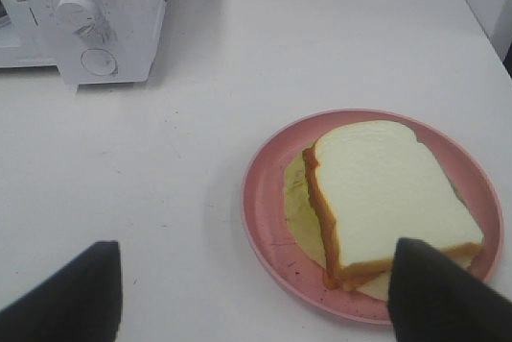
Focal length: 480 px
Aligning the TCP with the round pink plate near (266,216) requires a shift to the right.
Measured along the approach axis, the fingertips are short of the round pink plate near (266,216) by 26.6 centimetres.
